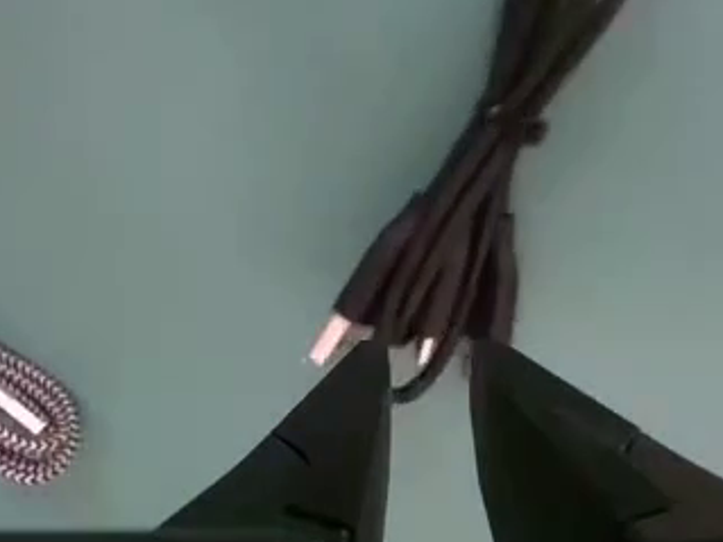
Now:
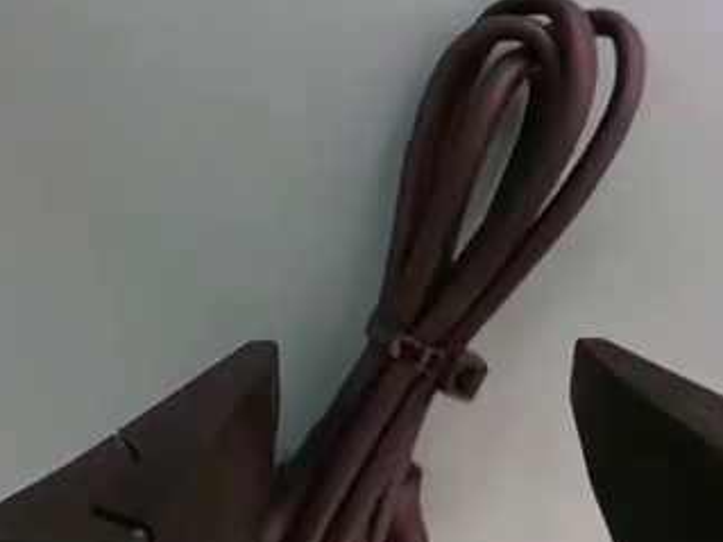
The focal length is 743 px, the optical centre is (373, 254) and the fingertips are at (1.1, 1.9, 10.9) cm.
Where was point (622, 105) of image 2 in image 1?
out of view
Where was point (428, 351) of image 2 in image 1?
[509, 115]
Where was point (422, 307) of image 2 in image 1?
[509, 86]
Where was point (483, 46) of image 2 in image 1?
out of view
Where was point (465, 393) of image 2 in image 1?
[536, 141]
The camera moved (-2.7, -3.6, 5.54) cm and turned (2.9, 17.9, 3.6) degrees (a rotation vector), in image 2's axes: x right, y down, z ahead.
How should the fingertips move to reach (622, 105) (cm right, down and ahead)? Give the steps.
Same point in image 1: out of view, so can't triangulate
Depth: about 10.3 cm
Right of the camera = (x - centre x) * depth / focal length = (622 - 373) * 10.3 / 743 = 3.5 cm
Down from the camera = (y - centre y) * depth / focal length = (105 - 254) * 10.3 / 743 = -2.1 cm
Offset = (right, down, depth) - fingertips = (3.5, -2.1, 10.3) - (1.1, 1.9, 10.9) = (2.4, -4.0, -0.6) cm
Would closing now pinch that exact spot? no
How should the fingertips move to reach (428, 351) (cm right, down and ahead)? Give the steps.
Same point in image 1: (509, 115)
Lens distortion: small
Without the rotation = (509, 115) rotated by (-2.9, -17.9, -3.6) degrees = (267, 154)
Shift in y = 154 - 351 = -197 px
Pixels from centre = 154 - 254 = -100 px
Depth = (focal length * move down - pixels from centre * move ahead) / shift = (743 * (-3.6) - (-100) * 5.54) / (-197) = (-2674.8 - (-554)) / (-197) = -2120.8 / (-197) = 10.8 cm
Right of the camera = (x - centre x) * depth / focal length = (428 - 373) * 10.8 / 743 = 0.8 cm
Down from the camera = (y - centre y) * depth / focal length = (351 - 254) * 10.8 / 743 = 1.4 cm
Offset = (right, down, depth) - fingertips = (0.8, 1.4, 10.8) - (1.1, 1.9, 10.9) = (-0.3, -0.5, -0.1) cm
Would closing now pinch that exact spot? yes
